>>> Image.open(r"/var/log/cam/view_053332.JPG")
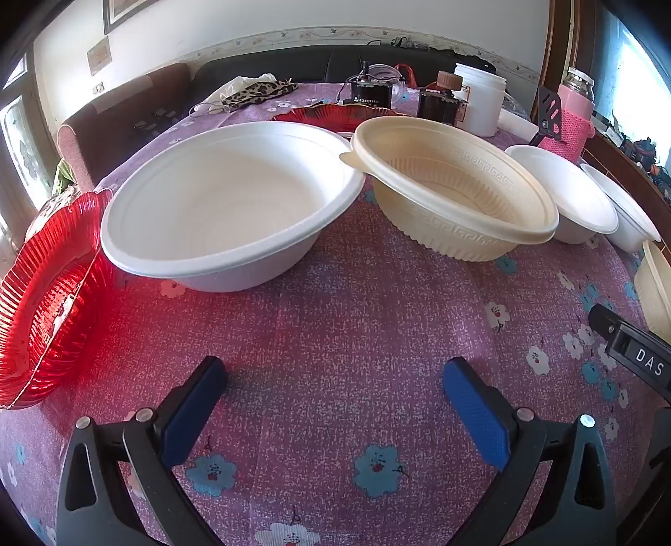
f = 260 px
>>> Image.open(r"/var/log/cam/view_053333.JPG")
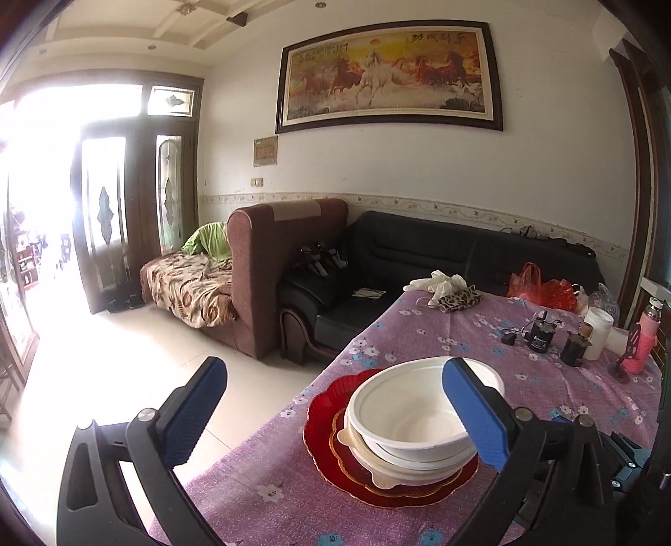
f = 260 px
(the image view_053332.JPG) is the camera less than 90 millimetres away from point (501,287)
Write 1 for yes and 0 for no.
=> 0
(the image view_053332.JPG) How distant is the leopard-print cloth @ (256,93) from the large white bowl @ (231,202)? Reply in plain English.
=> distance from the large white bowl @ (231,202) to the leopard-print cloth @ (256,93) is roughly 381 millimetres
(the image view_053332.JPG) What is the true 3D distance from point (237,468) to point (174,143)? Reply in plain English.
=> Going straight from point (237,468) to point (174,143) covers 417 millimetres.
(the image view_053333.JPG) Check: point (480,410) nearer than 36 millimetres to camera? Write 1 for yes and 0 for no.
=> 0
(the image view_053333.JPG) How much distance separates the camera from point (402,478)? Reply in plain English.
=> Relative to the camera, point (402,478) sits at a depth of 169 millimetres.
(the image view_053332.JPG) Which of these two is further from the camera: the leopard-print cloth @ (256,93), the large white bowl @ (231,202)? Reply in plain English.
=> For the leopard-print cloth @ (256,93) versus the large white bowl @ (231,202), the deeper object is the leopard-print cloth.
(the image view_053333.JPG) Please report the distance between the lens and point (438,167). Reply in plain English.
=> Judging by eye, point (438,167) is 1576 millimetres from the camera.
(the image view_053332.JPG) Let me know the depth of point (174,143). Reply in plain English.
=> The camera is separated from point (174,143) by 297 millimetres.
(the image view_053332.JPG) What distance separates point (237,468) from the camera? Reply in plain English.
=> The distance between the lens and point (237,468) is 95 millimetres.
